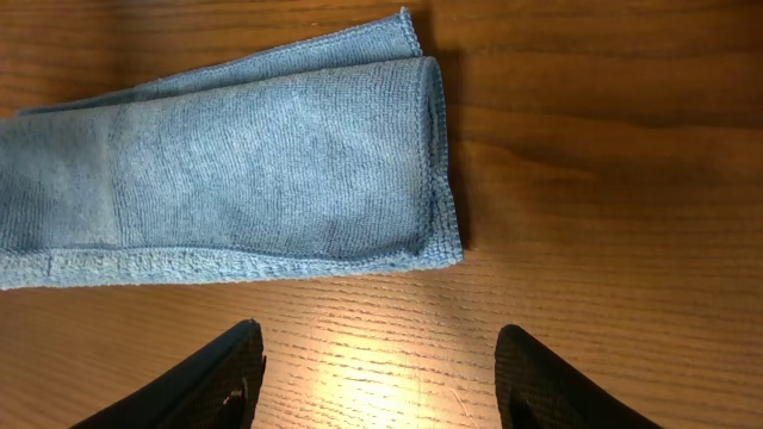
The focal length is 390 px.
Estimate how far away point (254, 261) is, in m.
0.181
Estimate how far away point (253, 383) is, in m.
0.090
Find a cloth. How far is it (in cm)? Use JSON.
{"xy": [253, 168], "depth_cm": 18.2}
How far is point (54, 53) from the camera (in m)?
0.248
